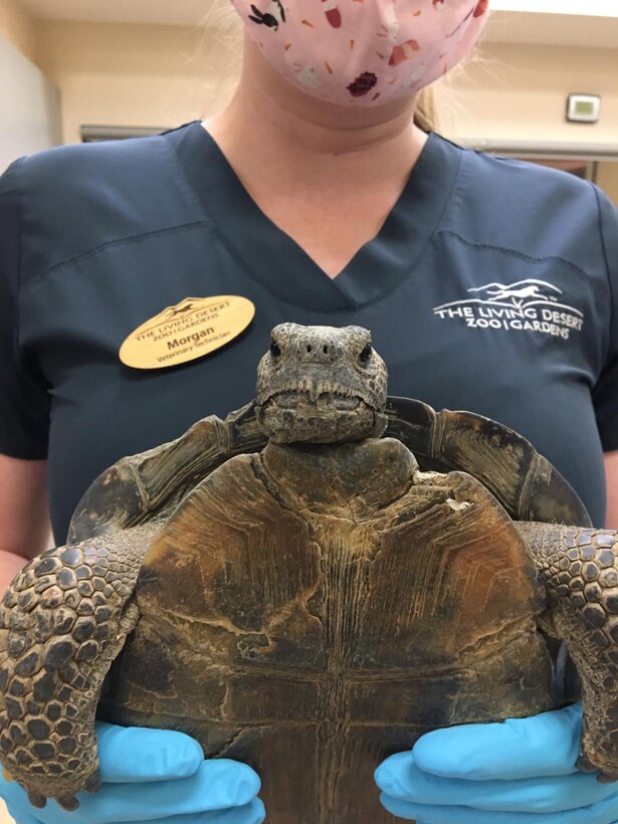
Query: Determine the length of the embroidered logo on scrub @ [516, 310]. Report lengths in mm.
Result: 77
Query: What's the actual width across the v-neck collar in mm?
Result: 121
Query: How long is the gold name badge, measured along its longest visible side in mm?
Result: 72
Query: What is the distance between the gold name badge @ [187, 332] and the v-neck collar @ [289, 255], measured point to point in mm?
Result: 68
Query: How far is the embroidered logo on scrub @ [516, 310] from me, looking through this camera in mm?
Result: 586
